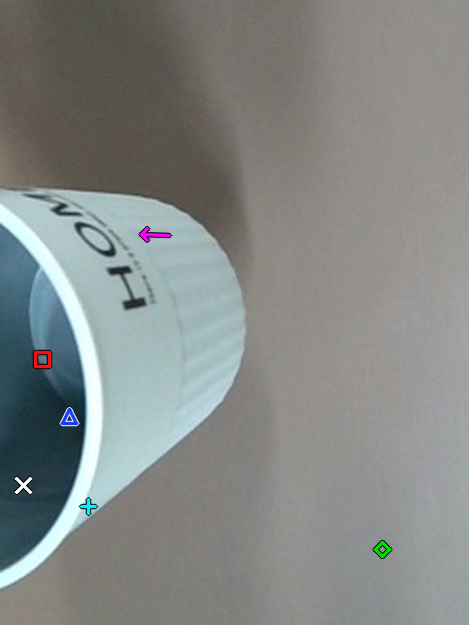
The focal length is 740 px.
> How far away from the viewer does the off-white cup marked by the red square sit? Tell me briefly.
Roughly 230 mm from the viewpoint.
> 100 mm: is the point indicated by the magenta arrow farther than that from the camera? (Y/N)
Y
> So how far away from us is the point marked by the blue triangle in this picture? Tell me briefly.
I'd say 225 mm.
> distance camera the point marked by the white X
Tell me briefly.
Looks like 184 mm.
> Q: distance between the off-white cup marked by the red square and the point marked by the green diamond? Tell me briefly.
Best guess: 159 mm.
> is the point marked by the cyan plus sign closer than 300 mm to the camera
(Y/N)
Y
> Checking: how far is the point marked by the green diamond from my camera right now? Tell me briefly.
Around 301 mm.
